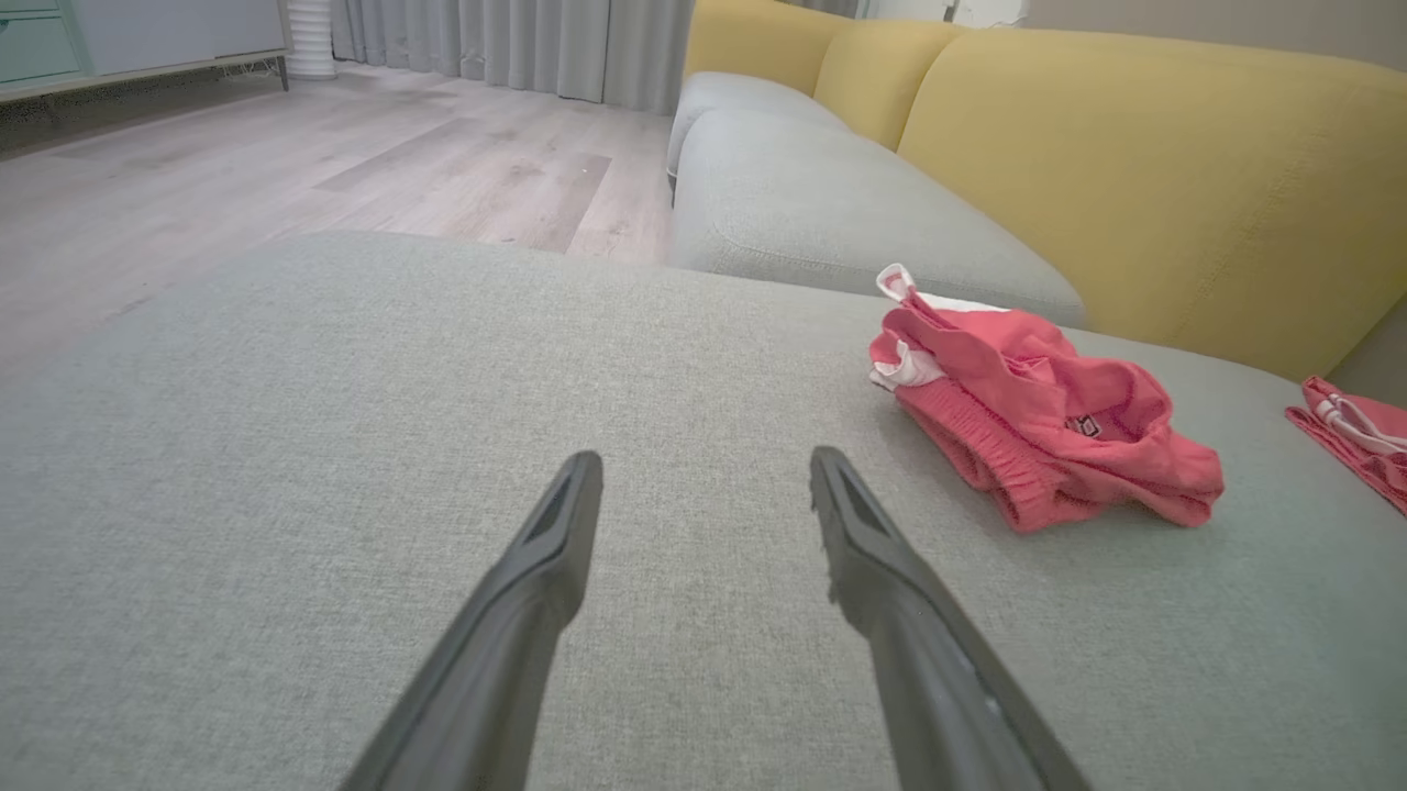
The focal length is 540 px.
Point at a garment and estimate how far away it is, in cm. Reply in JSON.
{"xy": [1042, 419], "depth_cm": 22.7}
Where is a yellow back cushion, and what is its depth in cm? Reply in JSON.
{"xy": [1189, 166], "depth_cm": 66.6}
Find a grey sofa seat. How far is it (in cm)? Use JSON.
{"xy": [804, 207], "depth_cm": 75.0}
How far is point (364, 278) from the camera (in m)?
0.36
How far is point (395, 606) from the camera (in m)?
0.18
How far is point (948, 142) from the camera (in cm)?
129.1
